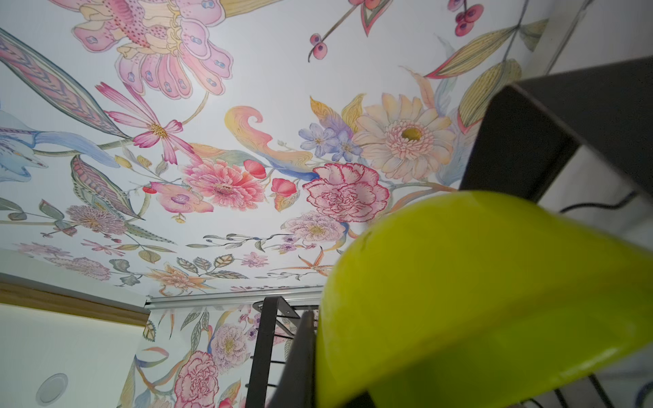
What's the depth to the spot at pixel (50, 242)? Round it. 50cm.
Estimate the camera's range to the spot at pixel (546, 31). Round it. 17cm.
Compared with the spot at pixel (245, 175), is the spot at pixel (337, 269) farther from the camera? No.
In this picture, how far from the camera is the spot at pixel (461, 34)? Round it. 19cm.
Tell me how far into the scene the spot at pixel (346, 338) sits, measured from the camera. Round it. 6cm.
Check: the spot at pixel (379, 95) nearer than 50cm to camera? Yes.
